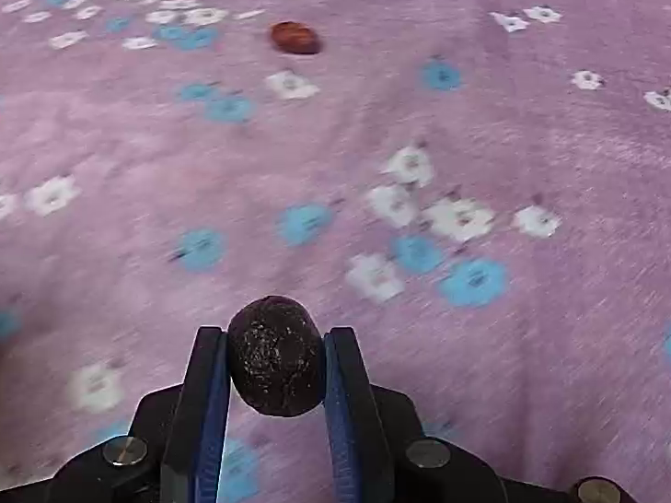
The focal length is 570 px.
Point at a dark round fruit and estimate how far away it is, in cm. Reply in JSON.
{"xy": [276, 357], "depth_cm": 10.8}
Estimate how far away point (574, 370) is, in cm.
17.0
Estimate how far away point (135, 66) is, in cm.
33.0
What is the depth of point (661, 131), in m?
0.25
